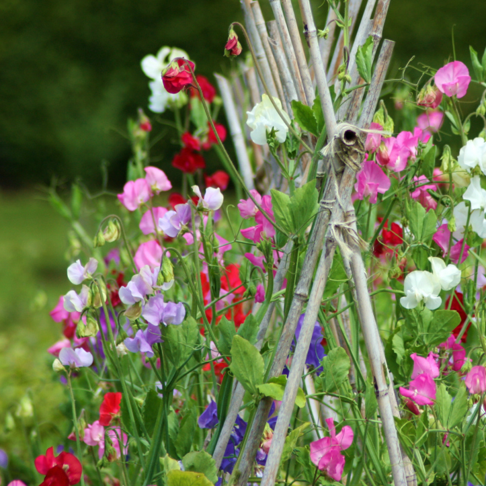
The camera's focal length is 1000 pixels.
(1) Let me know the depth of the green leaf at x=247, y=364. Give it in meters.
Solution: It's 0.89 m away.
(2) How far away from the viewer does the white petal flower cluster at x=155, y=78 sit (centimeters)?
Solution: 125 cm.
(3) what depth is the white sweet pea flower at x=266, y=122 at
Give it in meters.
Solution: Around 0.97 m.
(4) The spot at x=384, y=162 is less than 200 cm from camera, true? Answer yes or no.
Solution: Yes
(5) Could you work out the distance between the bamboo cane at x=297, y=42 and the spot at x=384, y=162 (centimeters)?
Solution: Roughly 15 cm in a straight line.
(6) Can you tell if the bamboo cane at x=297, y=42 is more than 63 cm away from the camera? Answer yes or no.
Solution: Yes
